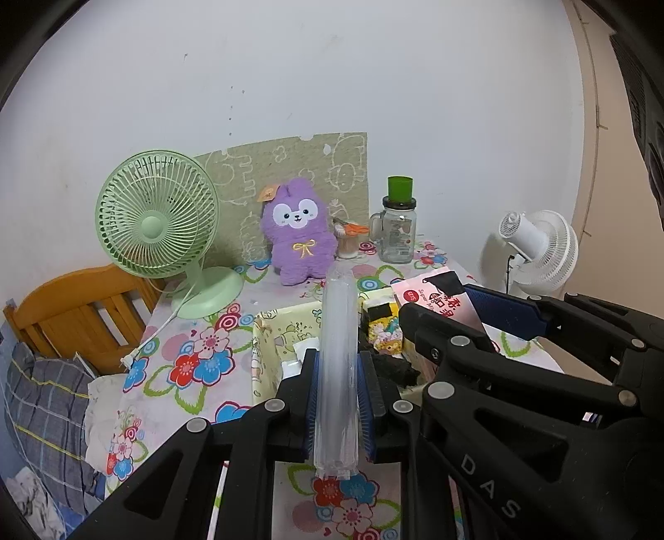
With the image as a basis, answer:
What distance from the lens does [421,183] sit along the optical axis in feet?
1.993

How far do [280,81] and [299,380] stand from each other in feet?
1.878

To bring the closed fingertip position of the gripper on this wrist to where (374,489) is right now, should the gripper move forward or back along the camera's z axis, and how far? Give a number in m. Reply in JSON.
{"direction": "forward", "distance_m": 0.073}

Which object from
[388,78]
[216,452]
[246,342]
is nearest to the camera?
[216,452]

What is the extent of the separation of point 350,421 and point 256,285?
0.473 metres

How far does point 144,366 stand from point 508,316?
0.500 m

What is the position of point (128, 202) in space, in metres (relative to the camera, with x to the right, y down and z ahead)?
(-0.300, -0.127, 0.264)

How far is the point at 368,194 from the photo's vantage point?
1.949 feet

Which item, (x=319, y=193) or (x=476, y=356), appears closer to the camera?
(x=476, y=356)

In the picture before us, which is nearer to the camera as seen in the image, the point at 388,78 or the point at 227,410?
the point at 227,410

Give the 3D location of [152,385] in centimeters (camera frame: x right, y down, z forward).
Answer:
(-29.5, 15.3, 31.4)

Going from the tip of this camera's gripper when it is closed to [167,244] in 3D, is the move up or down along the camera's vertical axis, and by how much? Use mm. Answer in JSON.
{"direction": "up", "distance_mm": 105}

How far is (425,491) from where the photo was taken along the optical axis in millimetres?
40

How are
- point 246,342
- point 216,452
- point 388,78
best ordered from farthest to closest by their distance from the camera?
point 388,78 > point 246,342 > point 216,452

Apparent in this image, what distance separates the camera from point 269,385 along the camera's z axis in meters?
0.240

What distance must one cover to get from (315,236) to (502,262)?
2.589ft

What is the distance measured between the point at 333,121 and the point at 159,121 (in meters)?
0.392

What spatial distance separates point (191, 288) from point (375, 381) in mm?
504

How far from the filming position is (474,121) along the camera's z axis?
0.525 meters

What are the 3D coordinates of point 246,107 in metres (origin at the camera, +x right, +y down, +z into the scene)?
(-0.187, -0.384, 0.412)

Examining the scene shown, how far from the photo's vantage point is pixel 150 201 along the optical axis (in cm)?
27.8

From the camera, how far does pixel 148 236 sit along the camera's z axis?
0.974 feet

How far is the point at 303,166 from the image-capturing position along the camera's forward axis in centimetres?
52.1

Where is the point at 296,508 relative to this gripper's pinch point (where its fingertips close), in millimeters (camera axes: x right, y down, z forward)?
(-40, 189, 59)

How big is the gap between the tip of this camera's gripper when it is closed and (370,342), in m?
0.185

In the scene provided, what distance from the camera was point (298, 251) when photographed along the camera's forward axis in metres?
0.489

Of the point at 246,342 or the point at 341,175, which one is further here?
the point at 341,175
